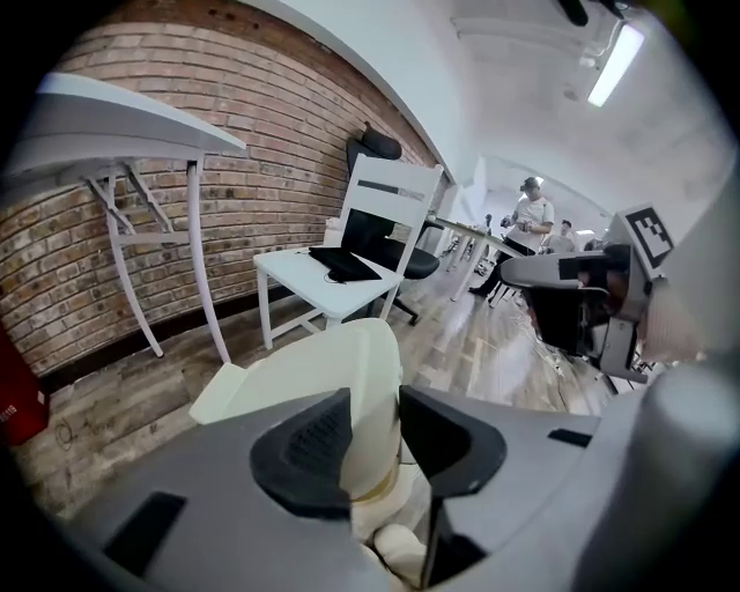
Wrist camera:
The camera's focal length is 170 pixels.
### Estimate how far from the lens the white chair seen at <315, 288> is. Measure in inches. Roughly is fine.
Maybe 16 in.

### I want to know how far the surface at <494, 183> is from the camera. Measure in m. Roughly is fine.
The surface at <494, 183> sits about 4.23 m away.

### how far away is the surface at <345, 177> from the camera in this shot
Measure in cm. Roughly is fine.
Depth: 96 cm.

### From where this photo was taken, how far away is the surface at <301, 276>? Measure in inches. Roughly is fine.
Close to 18 in.

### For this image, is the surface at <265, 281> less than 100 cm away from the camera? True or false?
True

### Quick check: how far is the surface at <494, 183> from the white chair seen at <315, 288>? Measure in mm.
6680 mm or so.

